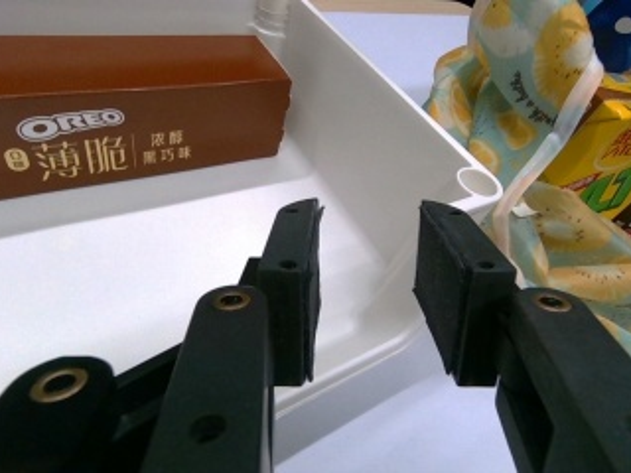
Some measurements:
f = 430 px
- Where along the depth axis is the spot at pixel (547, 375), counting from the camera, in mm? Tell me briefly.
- The z-distance from the camera to the spot at pixel (547, 375) is 59mm.
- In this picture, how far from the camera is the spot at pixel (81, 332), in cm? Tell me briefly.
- Relative to the camera, the spot at pixel (81, 332) sits at a depth of 17.4cm.
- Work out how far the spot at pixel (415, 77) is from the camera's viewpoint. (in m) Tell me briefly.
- The spot at pixel (415, 77) is at a depth of 0.388m.
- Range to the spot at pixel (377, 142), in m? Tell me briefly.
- The spot at pixel (377, 142) appears at a camera distance of 0.210m.
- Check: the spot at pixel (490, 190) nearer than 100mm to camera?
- no
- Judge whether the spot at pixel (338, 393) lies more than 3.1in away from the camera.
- yes
